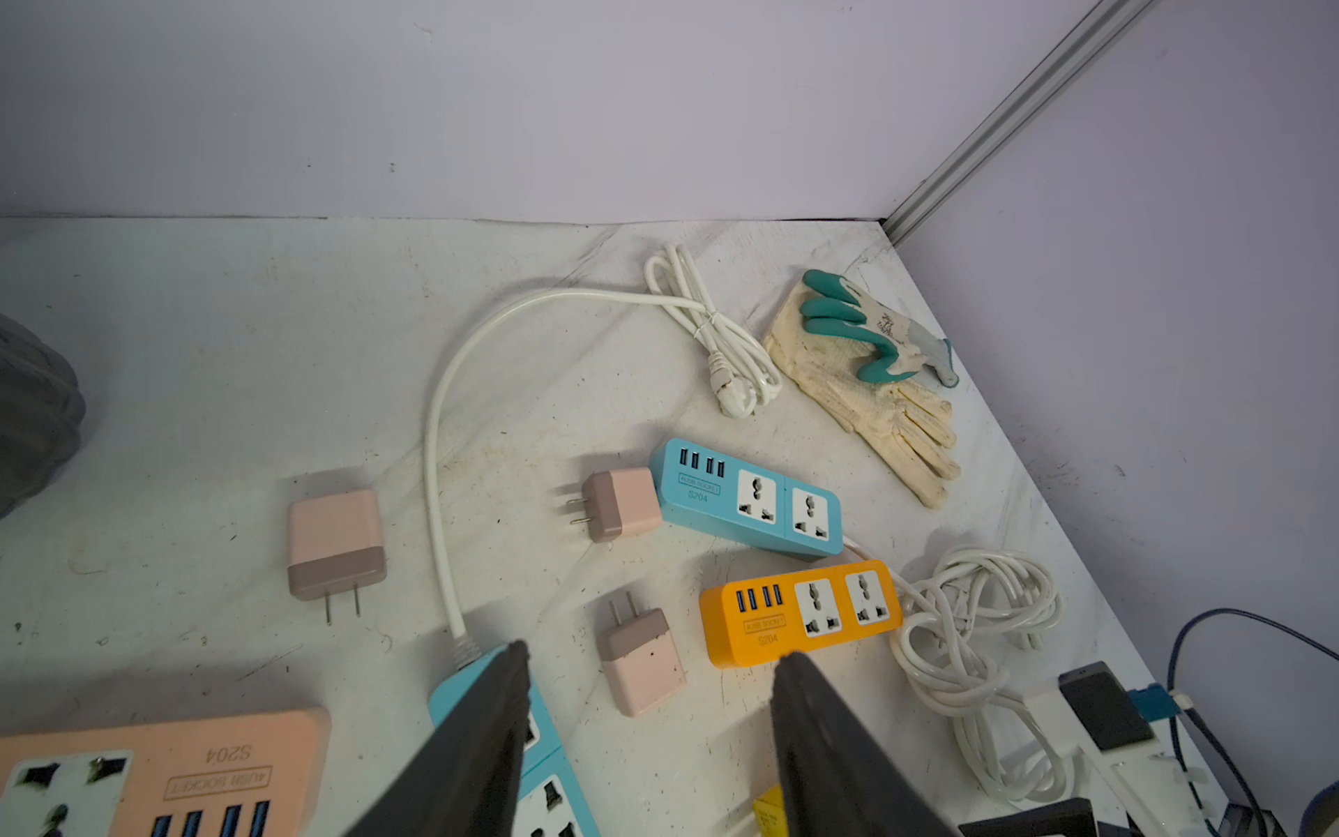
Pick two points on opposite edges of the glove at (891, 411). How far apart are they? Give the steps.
Actual size ≈ 24.7 cm
Edges: (781, 308), (958, 474)
Apparent size = sqrt((958 - 781)^2 + (474 - 308)^2) = 243 px
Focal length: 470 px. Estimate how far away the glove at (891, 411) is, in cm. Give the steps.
Depth = focal length * actual size / apparent size = 470 * 24.7 / 243 = 47.8 cm
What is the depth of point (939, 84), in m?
0.481
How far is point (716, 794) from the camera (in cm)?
29.2
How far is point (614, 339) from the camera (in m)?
0.405
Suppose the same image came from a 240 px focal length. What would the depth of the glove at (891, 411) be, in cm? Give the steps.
Depth = focal length * actual size / apparent size = 240 * 24.7 / 243 = 24.4 cm
